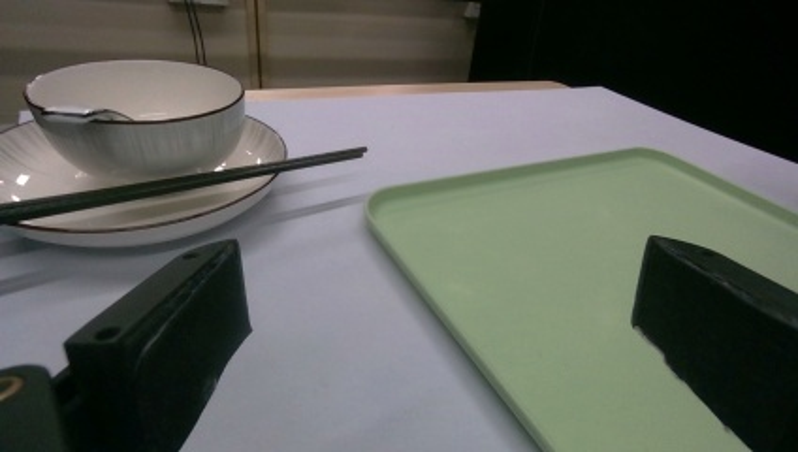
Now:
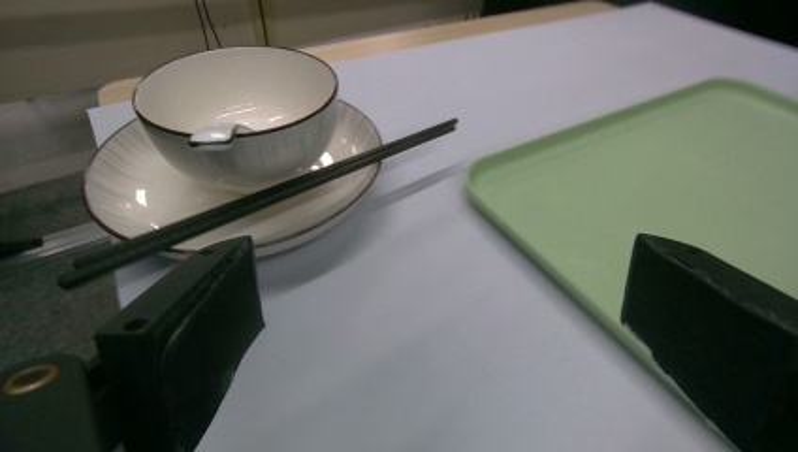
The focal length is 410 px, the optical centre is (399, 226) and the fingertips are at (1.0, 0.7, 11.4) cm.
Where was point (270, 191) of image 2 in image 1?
[148, 183]
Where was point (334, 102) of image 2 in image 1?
[236, 113]
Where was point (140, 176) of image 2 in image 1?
[34, 165]
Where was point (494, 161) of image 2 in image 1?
[400, 192]
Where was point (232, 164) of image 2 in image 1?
[109, 152]
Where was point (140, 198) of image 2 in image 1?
[20, 181]
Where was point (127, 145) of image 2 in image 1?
[32, 137]
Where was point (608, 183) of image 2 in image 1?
[514, 225]
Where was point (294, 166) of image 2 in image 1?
[186, 166]
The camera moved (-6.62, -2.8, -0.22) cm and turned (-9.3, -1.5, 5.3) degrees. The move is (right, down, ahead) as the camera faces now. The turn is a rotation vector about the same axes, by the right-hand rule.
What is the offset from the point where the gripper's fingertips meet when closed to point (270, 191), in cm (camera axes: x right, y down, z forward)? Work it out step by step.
Same point in image 1: (148, 183)
Lens distortion: small
Corrected for the turn = (148, 183) rotated by (9.3, 1.5, -5.3) degrees = (150, 139)
Disparity in x = 150 - 270 = -120 px
Pixels from centre = 150 - 399 = -249 px
Depth = (focal length · move right - pixels from centre · move ahead) / disparity = (410 · (-6.62) - (-249) · (-0.22)) / (-120) = (-2714.2 - 54.78) / (-120) = -2768.98 / (-120) = 23.1 cm
Right of the camera = (x - centre x) · depth / focal length = (270 - 399) · 23.1 / 410 = -7.3 cm
Down from the camera = (y - centre y) · depth / focal length = (191 - 226) · 23.1 / 410 = -2.0 cm
From the fingertips = (right, down, depth) - fingertips = (-7.3, -2.0, 23.1) - (1.0, 0.7, 11.4) = (-8.3, -2.7, 11.7) cm
Would closing now pinch that exact spot? no
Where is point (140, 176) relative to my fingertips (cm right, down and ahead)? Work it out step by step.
Same point in image 1: (34, 165)
Lens distortion: small
Corrected for the turn = (34, 165) rotated by (9.3, 1.5, -5.3) degrees = (35, 131)
Disparity in x = 35 - 140 = -105 px
Pixels from centre = 35 - 399 = -364 px
Depth = (focal length · move right - pixels from centre · move ahead) / disparity = (410 · (-6.62) - (-364) · (-0.22)) / (-105) = (-2714.2 - 80.08) / (-105) = -2794.28 / (-105) = 26.6 cm
Right of the camera ≈ -17.0 cm
Down from the camera ≈ -3.3 cm
From the fingertips = (right, down, depth) - fingertips = (-17.0, -3.3, 26.6) - (1.0, 0.7, 11.4) = (-18.0, -4.0, 15.2) cm
Would closing now pinch that exact spot? no
